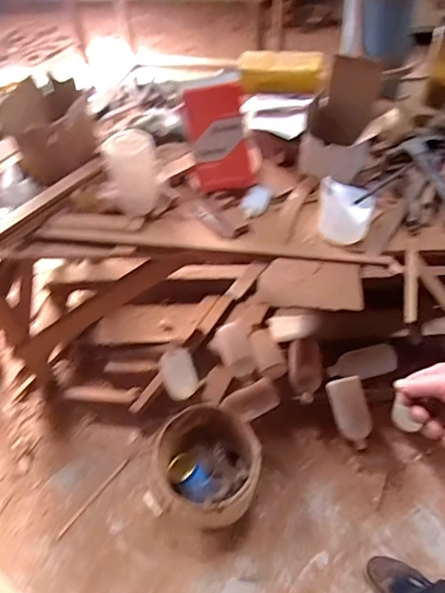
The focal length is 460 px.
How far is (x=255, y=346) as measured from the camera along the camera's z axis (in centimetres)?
150.2

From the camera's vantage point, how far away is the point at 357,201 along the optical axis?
34.02 inches

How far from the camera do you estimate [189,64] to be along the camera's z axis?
2497 mm

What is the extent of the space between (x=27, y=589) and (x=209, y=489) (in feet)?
1.716

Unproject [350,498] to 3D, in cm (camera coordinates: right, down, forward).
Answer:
(34.7, 54.5, 123.4)

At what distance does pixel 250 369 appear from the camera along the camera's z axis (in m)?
1.469

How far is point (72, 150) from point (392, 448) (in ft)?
3.903

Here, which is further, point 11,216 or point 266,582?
point 266,582

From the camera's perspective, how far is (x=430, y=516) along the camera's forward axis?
3.901 ft

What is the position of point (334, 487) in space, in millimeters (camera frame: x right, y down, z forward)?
(308, 526, 1255)

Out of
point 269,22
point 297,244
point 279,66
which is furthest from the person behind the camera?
point 269,22

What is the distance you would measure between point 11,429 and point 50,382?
179 millimetres

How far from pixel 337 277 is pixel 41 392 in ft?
3.366

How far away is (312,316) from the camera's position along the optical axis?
5.173ft

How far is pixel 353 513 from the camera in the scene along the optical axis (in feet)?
3.969

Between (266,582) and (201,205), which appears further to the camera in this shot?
(266,582)

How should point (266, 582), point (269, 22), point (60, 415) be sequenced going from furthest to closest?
point (269, 22), point (60, 415), point (266, 582)

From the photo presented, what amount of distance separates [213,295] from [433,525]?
993 mm

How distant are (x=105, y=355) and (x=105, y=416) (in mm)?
271

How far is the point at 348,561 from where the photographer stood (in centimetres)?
115.0

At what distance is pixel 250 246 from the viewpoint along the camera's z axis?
2.891ft

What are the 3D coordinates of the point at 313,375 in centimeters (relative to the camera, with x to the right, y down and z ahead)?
(27.5, 23.9, 138.2)

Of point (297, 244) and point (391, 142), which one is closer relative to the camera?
point (297, 244)
